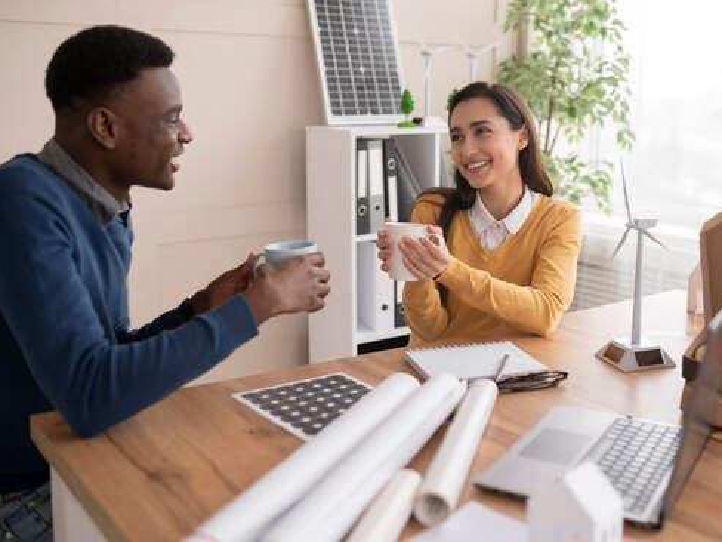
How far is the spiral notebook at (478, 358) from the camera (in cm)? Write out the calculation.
Endpoints: (405, 353), (550, 369)
Real size ≈ 27.4 cm
Size in the image = √((550 - 405)² + (369 - 353)²) = 146 px
Focal length ≈ 810 px
Distance = focal length · real size / size in the image = 810 · 27.4 / 146 = 152.0 cm
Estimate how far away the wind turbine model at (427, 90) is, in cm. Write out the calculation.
Endpoints: (434, 46), (428, 127)
Real size ≈ 33.2 cm
Size in the image = √((434 - 428)² + (127 - 46)²) = 81 px
Distance = focal length · real size / size in the image = 810 · 33.2 / 81 = 332.0 cm
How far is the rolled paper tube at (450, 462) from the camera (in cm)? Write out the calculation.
Endpoints: (483, 378), (426, 527)
Real size ≈ 20.3 cm
Size in the image = √((483 - 426)² + (527 - 378)²) = 160 px
Distance = focal length · real size / size in the image = 810 · 20.3 / 160 = 102.8 cm
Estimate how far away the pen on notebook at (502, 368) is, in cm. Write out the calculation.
Endpoints: (508, 353), (495, 382)
Real size ≈ 5.6 cm
Size in the image = √((508 - 495)² + (382 - 353)²) = 32 px
Distance = focal length · real size / size in the image = 810 · 5.6 / 32 = 141.8 cm
